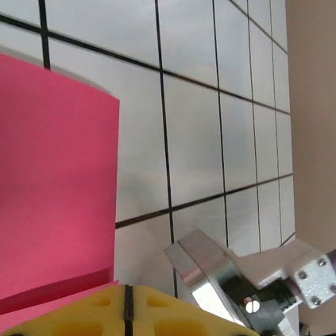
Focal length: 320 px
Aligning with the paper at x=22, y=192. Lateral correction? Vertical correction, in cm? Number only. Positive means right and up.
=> [-4.6, 0.9]
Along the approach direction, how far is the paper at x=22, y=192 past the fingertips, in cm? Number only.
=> 5.3
